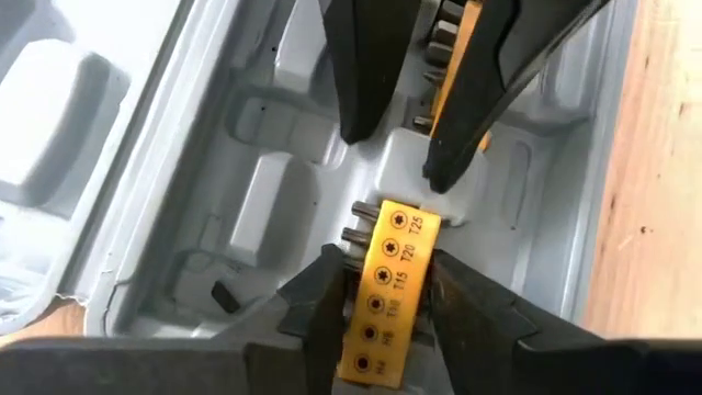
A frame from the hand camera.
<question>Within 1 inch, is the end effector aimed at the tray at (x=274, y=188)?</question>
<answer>No</answer>
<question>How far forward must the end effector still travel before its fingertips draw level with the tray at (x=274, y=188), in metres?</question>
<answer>0.012 metres along the approach axis.</answer>
